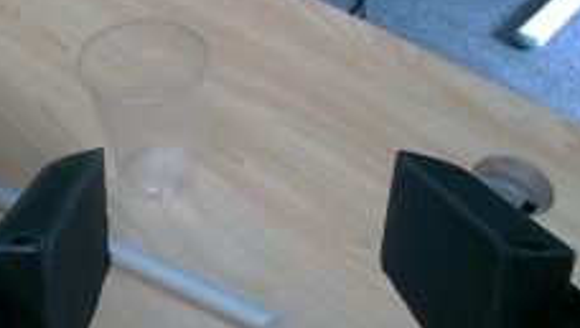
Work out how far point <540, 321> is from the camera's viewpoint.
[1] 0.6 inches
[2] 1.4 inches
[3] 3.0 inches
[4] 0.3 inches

[3] 3.0 inches

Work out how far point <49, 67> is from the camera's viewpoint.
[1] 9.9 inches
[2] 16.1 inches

[2] 16.1 inches

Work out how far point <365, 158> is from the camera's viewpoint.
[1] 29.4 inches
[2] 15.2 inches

[2] 15.2 inches

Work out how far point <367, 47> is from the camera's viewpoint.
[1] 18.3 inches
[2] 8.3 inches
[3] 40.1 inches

[1] 18.3 inches

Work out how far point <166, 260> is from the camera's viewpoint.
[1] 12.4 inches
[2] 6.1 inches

[1] 12.4 inches

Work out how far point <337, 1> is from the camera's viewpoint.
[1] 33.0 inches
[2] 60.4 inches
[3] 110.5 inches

[2] 60.4 inches

